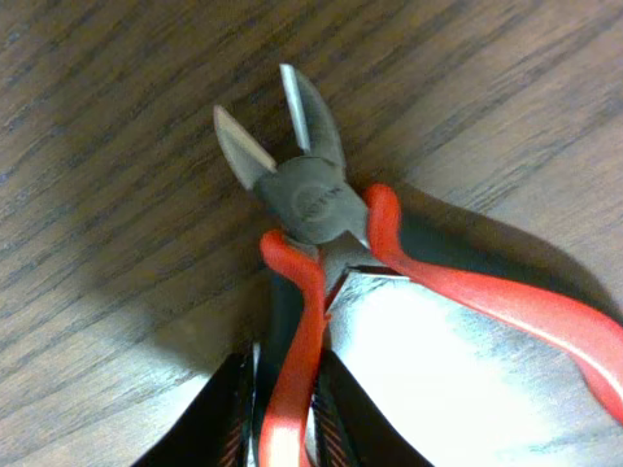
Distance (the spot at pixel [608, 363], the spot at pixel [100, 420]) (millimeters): 116
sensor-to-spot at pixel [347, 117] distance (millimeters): 76
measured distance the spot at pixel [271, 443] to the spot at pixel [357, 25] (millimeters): 78
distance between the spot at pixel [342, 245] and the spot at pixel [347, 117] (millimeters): 25
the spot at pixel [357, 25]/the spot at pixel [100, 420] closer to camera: spot at pixel [357, 25]
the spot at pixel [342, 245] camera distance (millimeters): 85
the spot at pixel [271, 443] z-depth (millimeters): 83
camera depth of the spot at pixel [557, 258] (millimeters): 90
